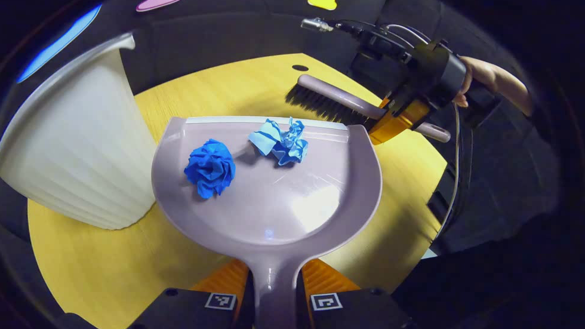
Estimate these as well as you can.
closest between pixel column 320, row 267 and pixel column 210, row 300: Pixel column 210, row 300.
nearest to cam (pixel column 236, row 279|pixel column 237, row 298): Pixel column 237, row 298.
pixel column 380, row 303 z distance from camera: 5.6 centimeters.
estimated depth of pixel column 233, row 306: 5.7 centimeters.
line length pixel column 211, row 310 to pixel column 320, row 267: 7.4 centimeters.
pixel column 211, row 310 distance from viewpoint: 5.0 centimeters.
